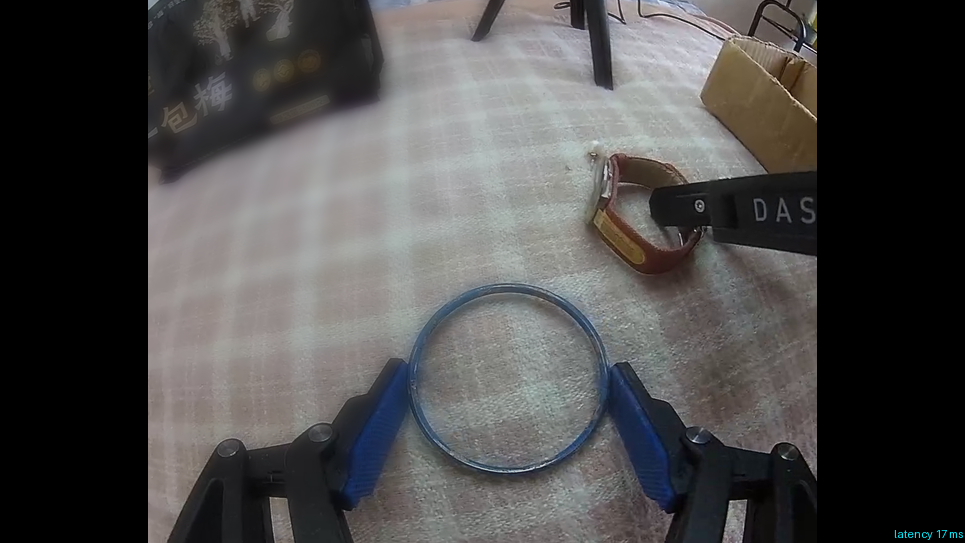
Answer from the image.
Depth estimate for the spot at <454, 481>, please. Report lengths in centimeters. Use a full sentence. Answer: The distance between the lens and the spot at <454, 481> is 10.0 cm.
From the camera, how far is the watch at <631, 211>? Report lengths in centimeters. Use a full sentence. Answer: The camera is separated from the watch at <631, 211> by 15.1 cm.
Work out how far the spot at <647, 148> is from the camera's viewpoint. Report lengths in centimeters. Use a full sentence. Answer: The distance between the camera and the spot at <647, 148> comes out to 17.4 cm.
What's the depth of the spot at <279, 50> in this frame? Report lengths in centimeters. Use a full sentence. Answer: The distance between the camera and the spot at <279, 50> comes out to 15.7 cm.
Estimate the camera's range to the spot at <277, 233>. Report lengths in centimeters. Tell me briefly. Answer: The spot at <277, 233> is at a depth of 15.5 cm.
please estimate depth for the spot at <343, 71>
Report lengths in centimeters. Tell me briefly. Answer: The depth of the spot at <343, 71> is 18.3 cm.
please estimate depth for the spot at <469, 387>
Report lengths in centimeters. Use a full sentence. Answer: In this image, the depth of the spot at <469, 387> is roughly 11.6 cm.
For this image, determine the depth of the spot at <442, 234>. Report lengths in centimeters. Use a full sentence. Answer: The spot at <442, 234> lies at roughly 14.9 cm from the camera.
